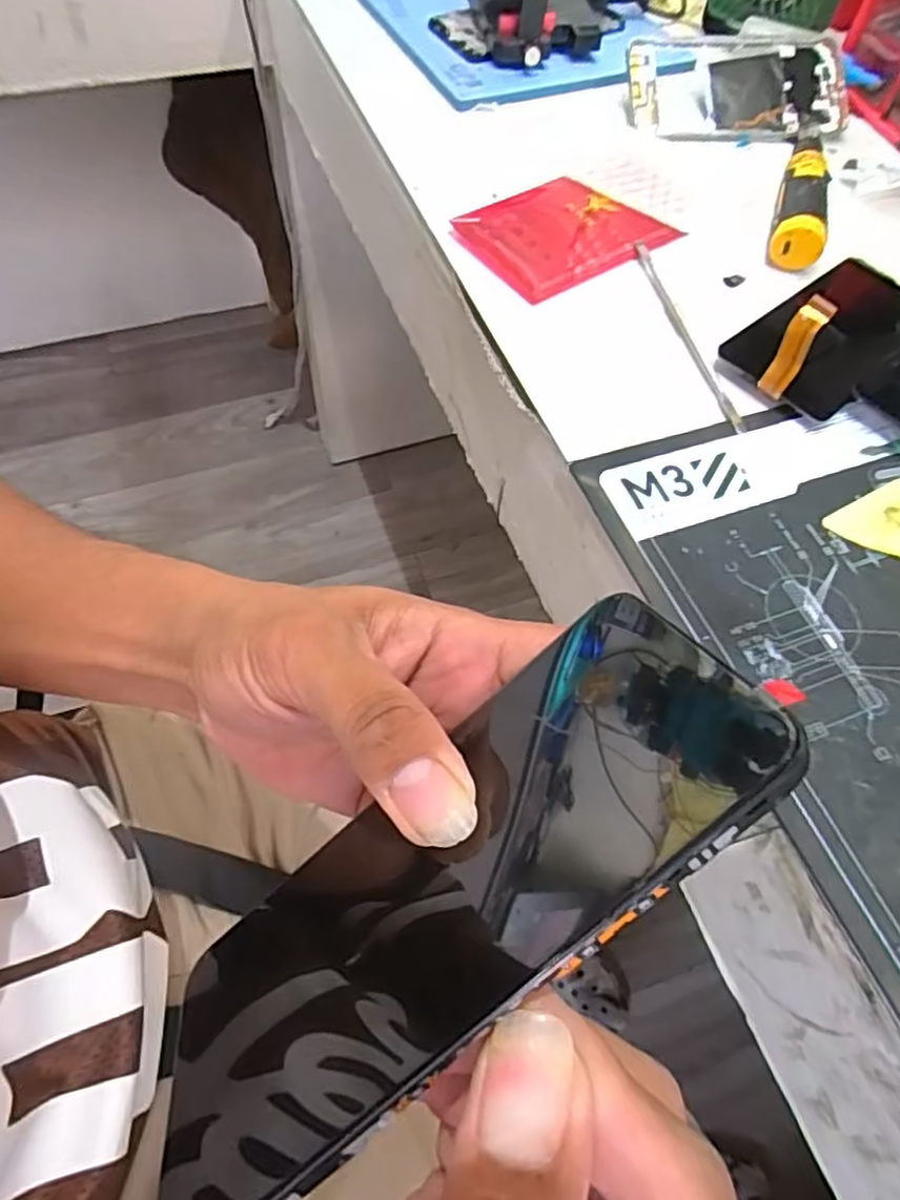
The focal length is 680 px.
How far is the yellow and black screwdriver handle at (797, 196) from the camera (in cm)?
45.1
